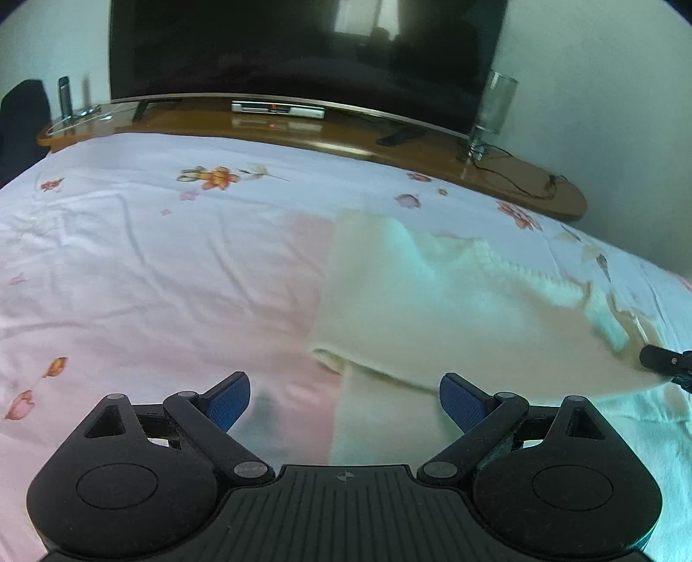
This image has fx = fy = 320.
Compare the spot at (279, 210) with the spot at (523, 179): which one is closer to the camera?
A) the spot at (523, 179)
B) the spot at (279, 210)
Answer:
B
Compare the spot at (118, 345) with the spot at (510, 308): which one is closer to the camera?
A) the spot at (118, 345)
B) the spot at (510, 308)
Answer:
A
Compare the spot at (78, 393) with the spot at (482, 200): which one is closer to the camera?
A) the spot at (482, 200)
B) the spot at (78, 393)
Answer:
B
